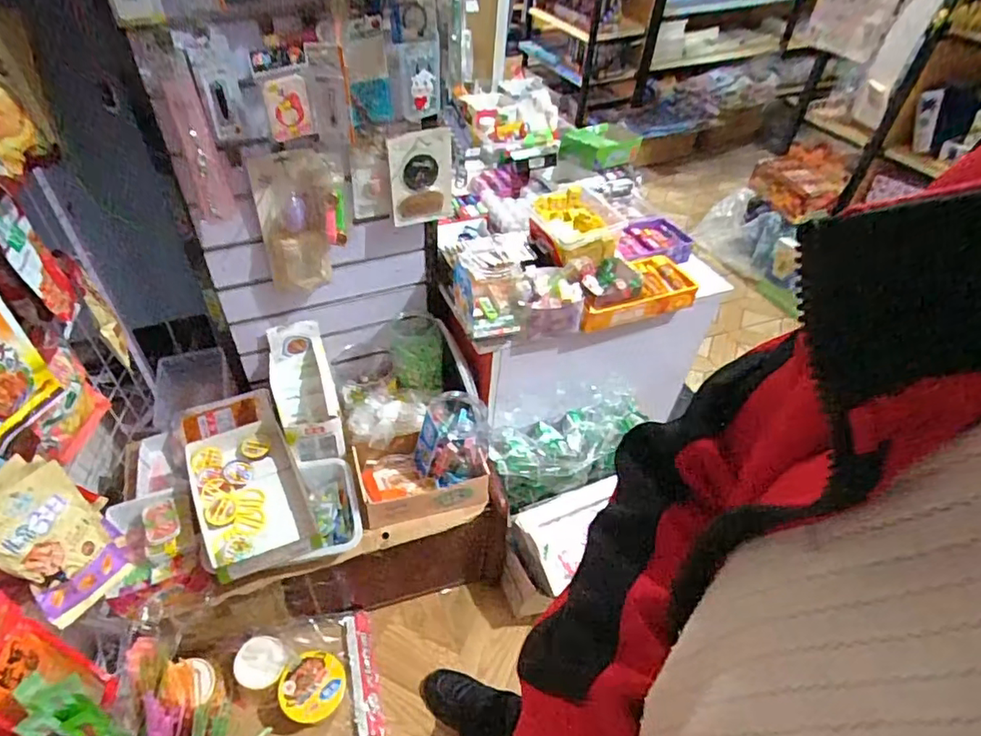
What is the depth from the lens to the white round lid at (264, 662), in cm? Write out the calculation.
Edges: (232, 662), (287, 662)
True span across the view ~ 11.6 cm
Span in the image = 287 - 232 = 55 px
Focal length ~ 570 px
Depth = focal length * true span / span in the image = 570 * 11.6 / 55 = 120.2 cm
